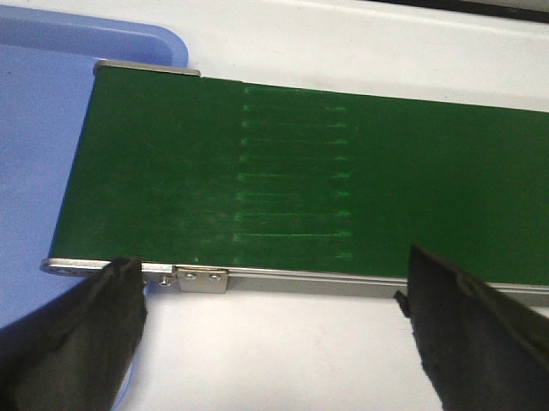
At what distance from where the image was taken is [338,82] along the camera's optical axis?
1.408 feet

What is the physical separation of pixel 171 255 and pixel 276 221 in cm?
7.2

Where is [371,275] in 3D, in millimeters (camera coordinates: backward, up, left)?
(-277, -59, -63)

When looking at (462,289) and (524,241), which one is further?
(524,241)

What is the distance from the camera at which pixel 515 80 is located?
0.457m

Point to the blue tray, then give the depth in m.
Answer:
(39,155), 0.353 m

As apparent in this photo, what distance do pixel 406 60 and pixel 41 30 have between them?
35.7cm

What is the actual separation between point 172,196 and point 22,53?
0.235m

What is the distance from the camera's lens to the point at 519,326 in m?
0.072

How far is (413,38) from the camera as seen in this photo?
46.4cm

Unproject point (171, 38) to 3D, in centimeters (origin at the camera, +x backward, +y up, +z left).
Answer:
(-38.8, 13.6, 9.5)

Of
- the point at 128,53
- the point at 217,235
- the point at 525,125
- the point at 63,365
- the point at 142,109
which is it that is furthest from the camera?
the point at 128,53

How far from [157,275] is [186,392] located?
9.1cm

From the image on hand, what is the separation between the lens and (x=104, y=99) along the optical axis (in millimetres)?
307

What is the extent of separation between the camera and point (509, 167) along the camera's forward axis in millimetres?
330

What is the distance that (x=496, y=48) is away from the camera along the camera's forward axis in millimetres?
471

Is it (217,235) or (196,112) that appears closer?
(217,235)

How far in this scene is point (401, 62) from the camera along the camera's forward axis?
450mm
